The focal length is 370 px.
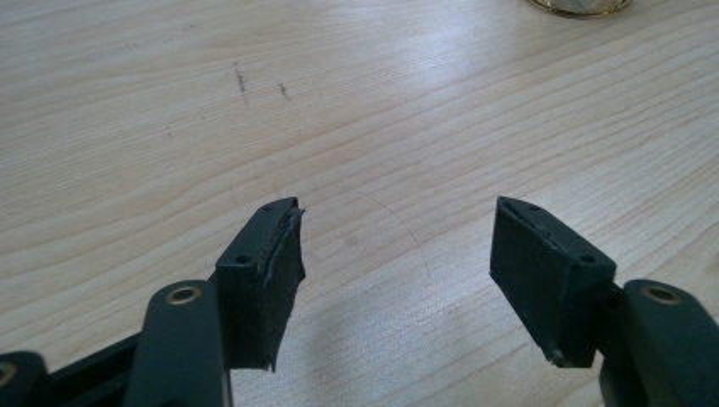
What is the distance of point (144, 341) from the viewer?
5.6cm

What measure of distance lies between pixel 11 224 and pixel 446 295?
194 millimetres

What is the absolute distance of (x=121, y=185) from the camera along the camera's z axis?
0.174m

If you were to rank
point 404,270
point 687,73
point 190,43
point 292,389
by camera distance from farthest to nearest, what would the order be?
point 190,43 → point 687,73 → point 404,270 → point 292,389

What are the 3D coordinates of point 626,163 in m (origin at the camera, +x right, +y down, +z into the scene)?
(0.118, -0.018, 0.162)

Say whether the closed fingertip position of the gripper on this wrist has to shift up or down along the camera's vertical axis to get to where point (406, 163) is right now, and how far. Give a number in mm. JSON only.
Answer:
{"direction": "up", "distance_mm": 26}

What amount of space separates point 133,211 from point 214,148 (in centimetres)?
4.7

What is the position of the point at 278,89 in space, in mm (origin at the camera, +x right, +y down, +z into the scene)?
(-45, -64, 205)

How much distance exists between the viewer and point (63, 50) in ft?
0.796

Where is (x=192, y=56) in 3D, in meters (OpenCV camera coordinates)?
(-0.104, -0.091, 0.228)

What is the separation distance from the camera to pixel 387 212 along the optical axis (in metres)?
0.155

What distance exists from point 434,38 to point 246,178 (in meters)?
0.141

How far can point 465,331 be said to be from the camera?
126 mm

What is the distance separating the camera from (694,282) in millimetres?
131

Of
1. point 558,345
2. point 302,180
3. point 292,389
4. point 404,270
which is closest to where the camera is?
point 558,345

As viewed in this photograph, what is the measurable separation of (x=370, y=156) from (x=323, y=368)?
0.308ft

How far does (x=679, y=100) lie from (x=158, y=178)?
0.257m

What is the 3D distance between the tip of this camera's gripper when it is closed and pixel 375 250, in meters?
0.034

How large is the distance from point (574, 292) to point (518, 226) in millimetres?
21

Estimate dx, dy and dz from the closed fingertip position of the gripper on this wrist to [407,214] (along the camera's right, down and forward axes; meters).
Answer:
(0.010, -0.003, 0.041)

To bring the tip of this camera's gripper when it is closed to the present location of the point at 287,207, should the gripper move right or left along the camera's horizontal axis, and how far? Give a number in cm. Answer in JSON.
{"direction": "left", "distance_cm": 2.8}

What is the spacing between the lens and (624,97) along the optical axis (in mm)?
185

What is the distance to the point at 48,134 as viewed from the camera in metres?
0.197

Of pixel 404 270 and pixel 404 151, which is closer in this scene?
pixel 404 270

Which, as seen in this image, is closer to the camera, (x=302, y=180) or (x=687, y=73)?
(x=302, y=180)

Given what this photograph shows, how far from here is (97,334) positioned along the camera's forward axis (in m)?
0.134

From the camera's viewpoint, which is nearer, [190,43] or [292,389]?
[292,389]
